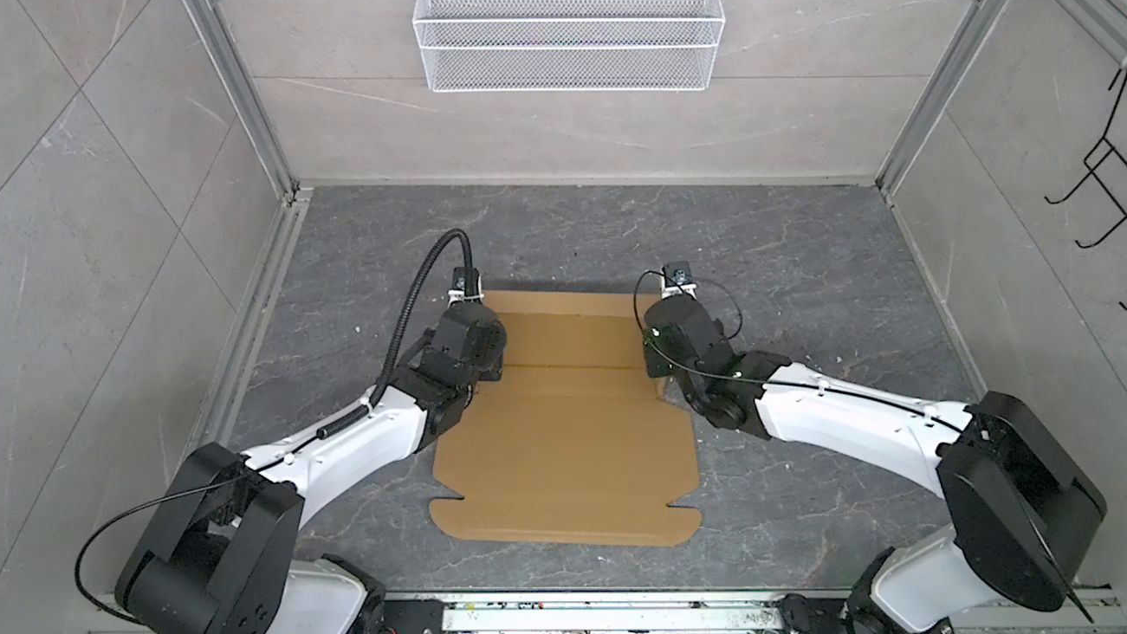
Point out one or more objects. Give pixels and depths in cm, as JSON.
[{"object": "white wire mesh basket", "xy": [467, 31], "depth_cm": 91.9}]
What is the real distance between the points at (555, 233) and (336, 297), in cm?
39.6
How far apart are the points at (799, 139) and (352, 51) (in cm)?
82.7
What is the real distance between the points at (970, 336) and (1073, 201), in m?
0.329
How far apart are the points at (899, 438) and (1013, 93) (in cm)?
72.9
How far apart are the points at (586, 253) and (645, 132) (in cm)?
26.3
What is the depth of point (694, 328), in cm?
66.9
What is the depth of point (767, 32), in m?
1.029
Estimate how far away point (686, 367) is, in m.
0.693
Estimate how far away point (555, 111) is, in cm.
115.2
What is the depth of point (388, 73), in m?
1.079
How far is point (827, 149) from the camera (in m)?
1.227
